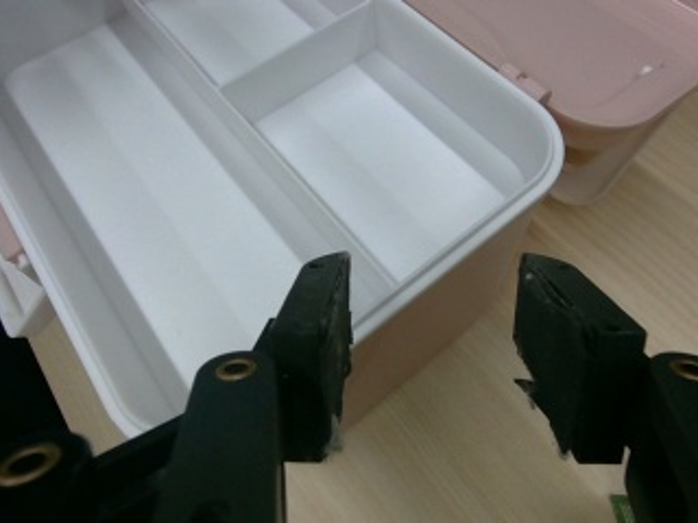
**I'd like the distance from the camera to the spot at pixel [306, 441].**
roughly 77 millimeters

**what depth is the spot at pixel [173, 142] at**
roughly 199 millimeters

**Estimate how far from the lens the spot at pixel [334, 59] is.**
roughly 200 millimeters

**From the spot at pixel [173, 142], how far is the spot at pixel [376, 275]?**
roughly 104 millimeters

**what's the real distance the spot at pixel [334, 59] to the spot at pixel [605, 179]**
roughly 148 millimeters

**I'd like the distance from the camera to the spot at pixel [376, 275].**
roughly 159 millimeters

